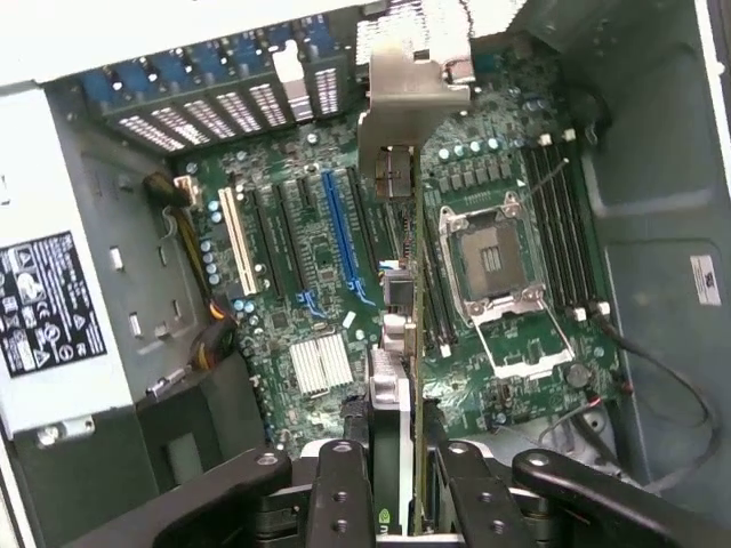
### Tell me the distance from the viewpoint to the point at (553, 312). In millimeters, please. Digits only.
380

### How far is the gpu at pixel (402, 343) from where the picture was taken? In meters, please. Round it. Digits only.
0.14

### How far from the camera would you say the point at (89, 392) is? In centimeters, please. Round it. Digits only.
23

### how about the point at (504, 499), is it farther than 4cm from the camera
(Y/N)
Y

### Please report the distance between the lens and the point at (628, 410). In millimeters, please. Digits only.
390

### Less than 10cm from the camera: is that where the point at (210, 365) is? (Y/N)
N

